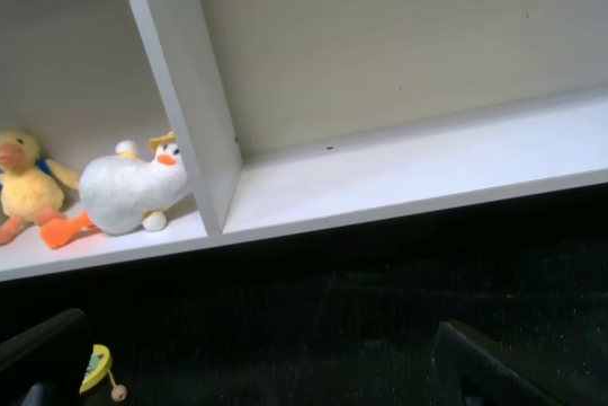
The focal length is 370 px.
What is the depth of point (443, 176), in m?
0.327
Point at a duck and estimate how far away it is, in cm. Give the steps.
Pixel: (24, 185)
Edge pixels: (15, 237), (38, 144)
Apparent span = √((38 - 15)² + (237 - 144)²) = 96 px
Actual span ≈ 11.2 cm
Depth = focal length × actual span / apparent span = 370 × 11.2 / 96 = 43.2 cm
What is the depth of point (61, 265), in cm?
34.2
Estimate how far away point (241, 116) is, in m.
0.470
